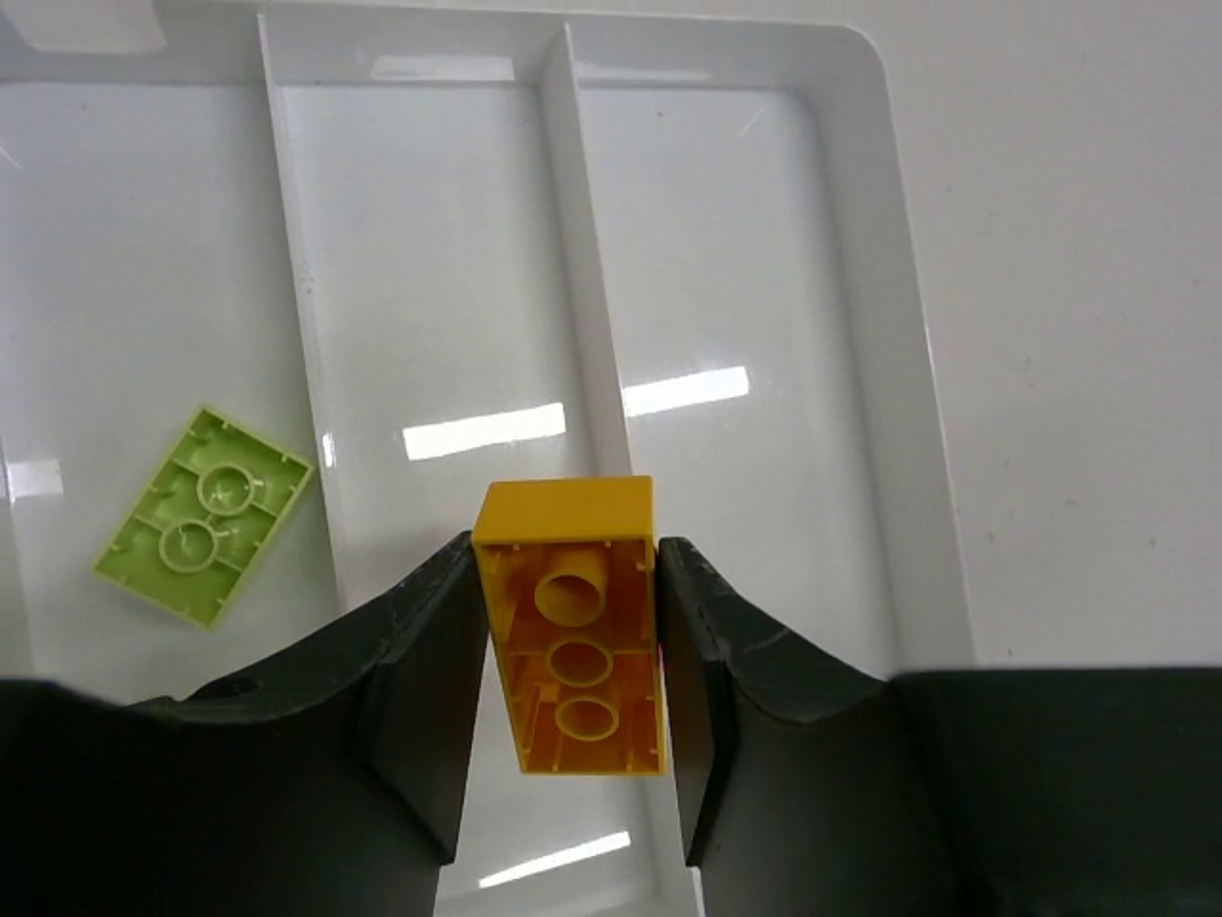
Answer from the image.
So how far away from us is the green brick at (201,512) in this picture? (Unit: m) About 0.184 m
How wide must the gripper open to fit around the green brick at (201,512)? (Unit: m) About 0.030 m
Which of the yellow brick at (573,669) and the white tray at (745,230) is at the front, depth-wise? The yellow brick
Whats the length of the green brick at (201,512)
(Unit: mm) About 46 mm
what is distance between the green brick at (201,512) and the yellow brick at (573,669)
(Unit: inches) About 4.2 in
